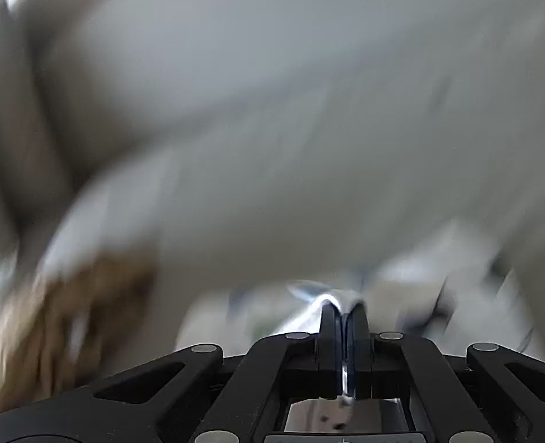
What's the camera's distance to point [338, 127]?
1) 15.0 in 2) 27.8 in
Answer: 1
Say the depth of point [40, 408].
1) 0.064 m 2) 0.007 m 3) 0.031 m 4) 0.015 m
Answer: 1
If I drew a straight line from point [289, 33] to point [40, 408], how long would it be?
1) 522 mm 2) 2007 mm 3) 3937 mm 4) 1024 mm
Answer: 1
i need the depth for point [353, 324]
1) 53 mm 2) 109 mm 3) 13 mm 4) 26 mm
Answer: 2
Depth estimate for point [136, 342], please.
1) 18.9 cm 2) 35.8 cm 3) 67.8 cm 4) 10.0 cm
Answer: 2
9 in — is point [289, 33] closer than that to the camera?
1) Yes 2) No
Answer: 2
